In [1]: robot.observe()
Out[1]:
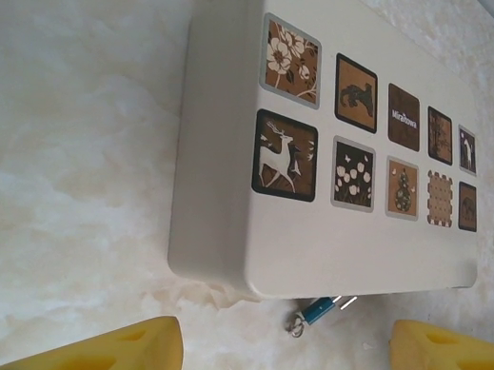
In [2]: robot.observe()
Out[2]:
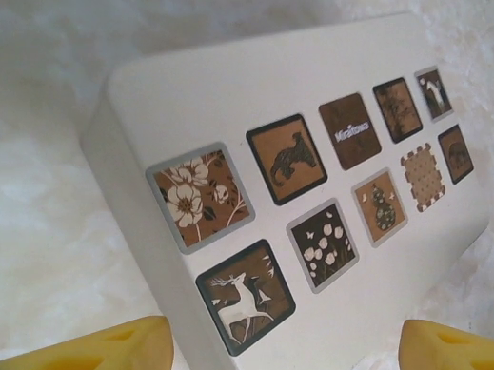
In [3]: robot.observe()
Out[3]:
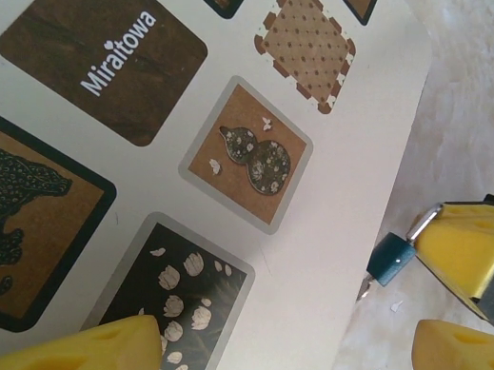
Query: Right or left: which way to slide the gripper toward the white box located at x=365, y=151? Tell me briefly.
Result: Right, as far as I can tell.
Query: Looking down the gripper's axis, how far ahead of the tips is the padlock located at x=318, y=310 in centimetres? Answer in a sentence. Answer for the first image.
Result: The padlock located at x=318, y=310 is 14.7 cm ahead.
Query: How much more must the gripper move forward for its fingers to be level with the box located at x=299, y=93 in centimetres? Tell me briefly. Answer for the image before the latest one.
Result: 13.5 cm forward.
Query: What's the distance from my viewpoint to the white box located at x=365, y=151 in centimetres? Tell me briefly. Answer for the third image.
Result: 15.4 cm or so.
